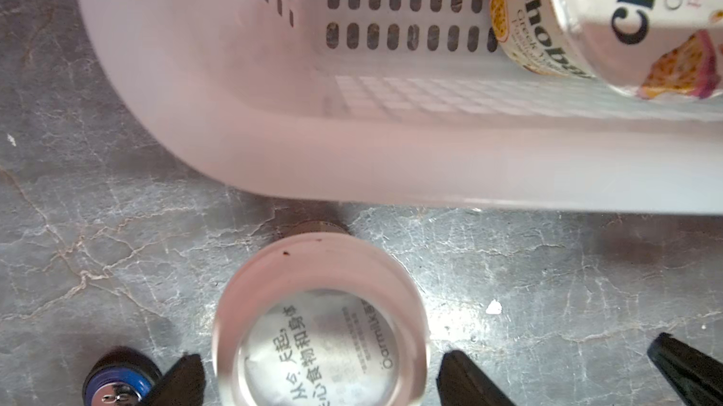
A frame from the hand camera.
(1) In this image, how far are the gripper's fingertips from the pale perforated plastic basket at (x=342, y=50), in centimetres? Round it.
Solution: 12
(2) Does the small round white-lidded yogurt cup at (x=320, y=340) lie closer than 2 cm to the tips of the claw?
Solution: yes
